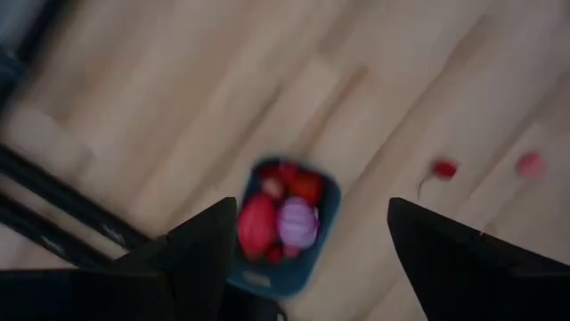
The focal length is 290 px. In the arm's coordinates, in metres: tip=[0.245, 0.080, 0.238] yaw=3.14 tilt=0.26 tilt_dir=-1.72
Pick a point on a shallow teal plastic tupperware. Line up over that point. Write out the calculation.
Shallow teal plastic tupperware: pixel (276, 282)
Spot straight below the gripper: (289, 162)
Offset right in the picture ≈ -0.016 m
Offset up in the picture ≈ -0.144 m
Picture right, in the arm's axes = (cos(yaw), sin(yaw)) = (cos(3.14), sin(3.14)) = (-1.000, 0.002)
Picture up, in the arm's axes = (-sin(yaw), cos(yaw)) = (-0.002, -1.000)
Move = offset right × picture right + offset up × picture up = -0.016 × (-1.000, 0.002) + (-0.144) × (-0.002, -1.000) = (0.016, 0.144) m
Goal = tip + move = (0.245, 0.080) + (0.016, 0.144) = (0.261, 0.224) m
Distance to move = √(0.016² + 0.144²) = 0.145 m
Lined up already (within 0.02 m)? 0.145 ≥ 0.02, so no
